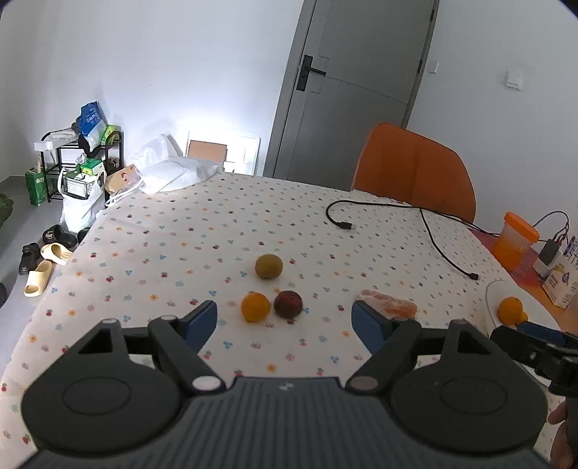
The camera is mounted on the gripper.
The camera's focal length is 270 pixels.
Ignore everything else; how wide is the brownish-green round fruit at x=270, y=264? Use centimeters. No need to be exact.
about 3 centimeters
Quick one: depth of the brownish-green round fruit at x=270, y=264? Use centimeters. No need to be exact.
about 27 centimeters
What's the depth of the plate in this frame? Use centimeters. No need to be exact.
about 30 centimeters
